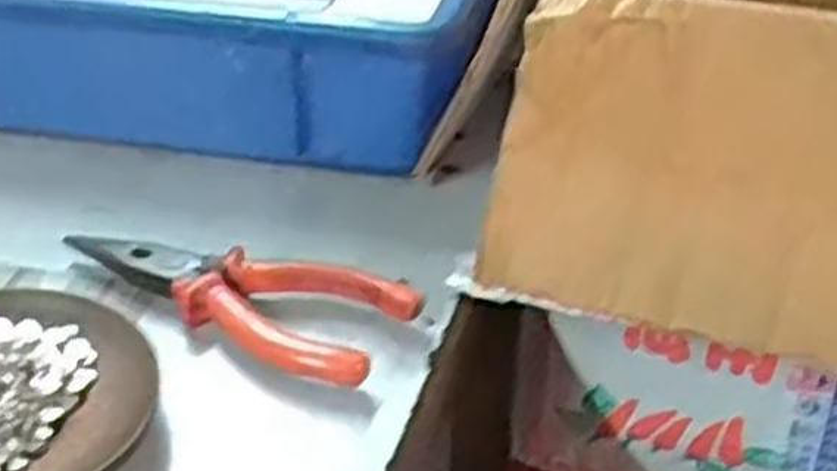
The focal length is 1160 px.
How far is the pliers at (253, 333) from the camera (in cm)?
43.7
